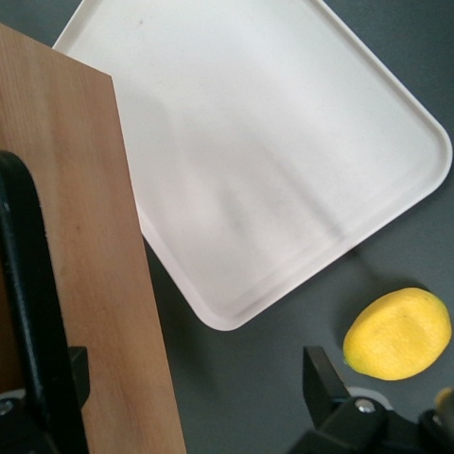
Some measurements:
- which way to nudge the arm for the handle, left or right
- left
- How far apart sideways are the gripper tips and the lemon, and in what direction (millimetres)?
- right 143 mm
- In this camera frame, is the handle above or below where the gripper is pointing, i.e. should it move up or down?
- up
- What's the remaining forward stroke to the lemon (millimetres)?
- roughly 107 mm
